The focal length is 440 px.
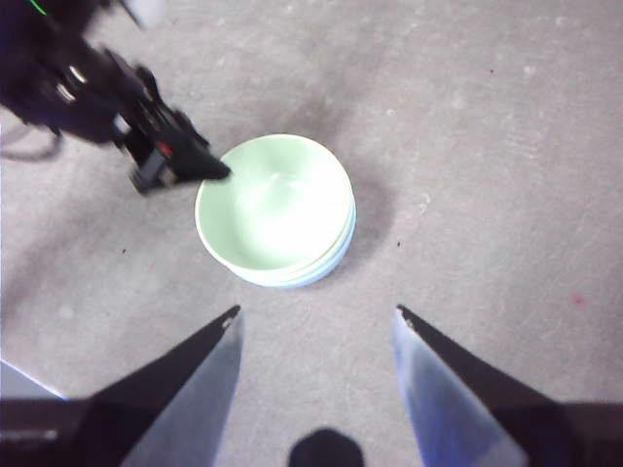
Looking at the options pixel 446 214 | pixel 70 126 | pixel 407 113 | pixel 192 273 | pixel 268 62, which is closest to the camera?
pixel 70 126

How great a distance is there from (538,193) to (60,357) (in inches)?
19.64

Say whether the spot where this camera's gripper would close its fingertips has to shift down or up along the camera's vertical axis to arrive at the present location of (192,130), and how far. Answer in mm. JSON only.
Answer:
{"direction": "up", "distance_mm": 108}

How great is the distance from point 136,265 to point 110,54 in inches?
9.24

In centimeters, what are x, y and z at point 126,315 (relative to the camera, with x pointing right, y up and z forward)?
(-19.8, -8.6, 45.3)

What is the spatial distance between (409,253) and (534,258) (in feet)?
0.360

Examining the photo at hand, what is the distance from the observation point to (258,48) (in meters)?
0.591

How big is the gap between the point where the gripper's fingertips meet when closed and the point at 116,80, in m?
0.263

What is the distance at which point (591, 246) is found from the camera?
1.280ft

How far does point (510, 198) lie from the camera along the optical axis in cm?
42.3

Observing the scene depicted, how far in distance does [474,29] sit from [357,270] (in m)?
0.334

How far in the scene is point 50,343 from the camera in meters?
0.455

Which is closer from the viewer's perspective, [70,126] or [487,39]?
[70,126]

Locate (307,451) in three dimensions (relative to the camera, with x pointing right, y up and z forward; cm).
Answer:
(-0.9, -15.5, 31.1)

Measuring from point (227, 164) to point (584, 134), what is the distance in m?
0.351

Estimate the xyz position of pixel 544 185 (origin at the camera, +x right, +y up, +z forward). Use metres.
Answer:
(0.216, 0.045, 0.422)

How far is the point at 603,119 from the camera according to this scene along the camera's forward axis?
1.449ft

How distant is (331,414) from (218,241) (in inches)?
7.07

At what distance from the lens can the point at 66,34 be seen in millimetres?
287

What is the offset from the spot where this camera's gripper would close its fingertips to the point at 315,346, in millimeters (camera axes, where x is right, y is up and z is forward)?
(-3, -79, 267)

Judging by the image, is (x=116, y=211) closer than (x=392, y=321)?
No

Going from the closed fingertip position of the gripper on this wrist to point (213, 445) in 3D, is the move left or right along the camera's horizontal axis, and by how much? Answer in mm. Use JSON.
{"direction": "left", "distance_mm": 25}

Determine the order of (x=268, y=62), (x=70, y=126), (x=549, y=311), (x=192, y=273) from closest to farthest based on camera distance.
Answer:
1. (x=70, y=126)
2. (x=549, y=311)
3. (x=192, y=273)
4. (x=268, y=62)

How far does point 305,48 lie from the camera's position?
57.3cm

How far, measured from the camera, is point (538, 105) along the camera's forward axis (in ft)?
1.517

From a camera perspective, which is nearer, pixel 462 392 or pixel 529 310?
pixel 462 392

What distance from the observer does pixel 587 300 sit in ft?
1.221
